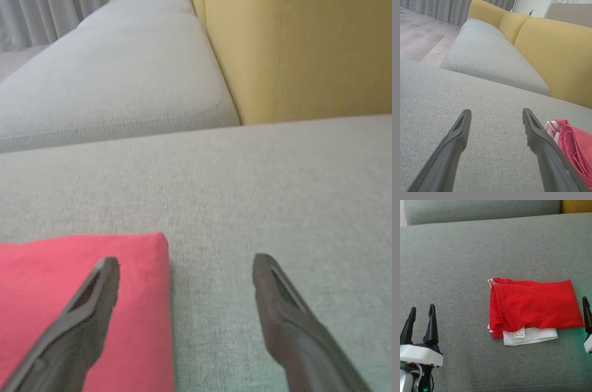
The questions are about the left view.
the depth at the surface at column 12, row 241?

The camera is 0.237 m from the surface at column 12, row 241.

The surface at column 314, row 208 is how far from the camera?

Somewhere near 0.245 m.

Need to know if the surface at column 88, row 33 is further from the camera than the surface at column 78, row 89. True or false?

True

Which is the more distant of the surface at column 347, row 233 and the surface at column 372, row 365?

That would be the surface at column 347, row 233.

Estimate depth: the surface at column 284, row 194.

It's 0.263 m away.

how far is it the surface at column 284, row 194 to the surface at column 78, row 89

Straight line: 0.507 m.

